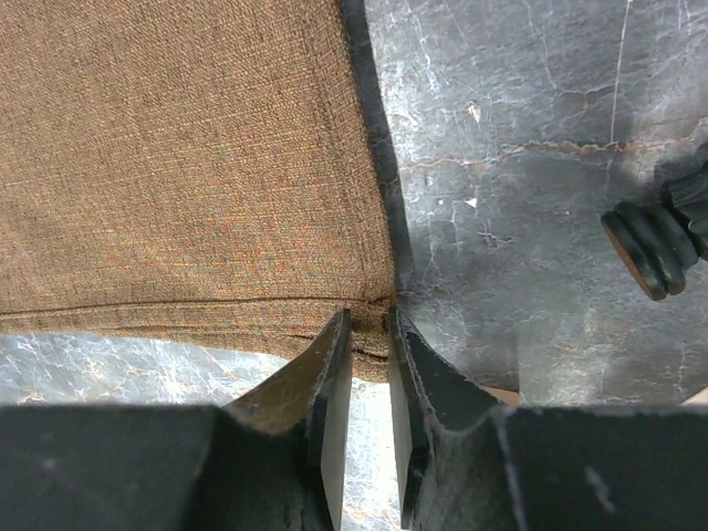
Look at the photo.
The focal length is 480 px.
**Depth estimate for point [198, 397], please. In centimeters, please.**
Depth: 22.4 cm.

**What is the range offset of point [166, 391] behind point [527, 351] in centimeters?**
That's about 8.6 cm.

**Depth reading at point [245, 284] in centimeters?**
It's about 17.4 cm away.

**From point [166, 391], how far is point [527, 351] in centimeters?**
approx 17.0 cm

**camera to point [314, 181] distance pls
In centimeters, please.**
I'd say 14.6 cm.

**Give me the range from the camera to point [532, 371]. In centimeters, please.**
Estimated at 14.8 cm.

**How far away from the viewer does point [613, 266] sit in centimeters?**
About 12.4 cm.

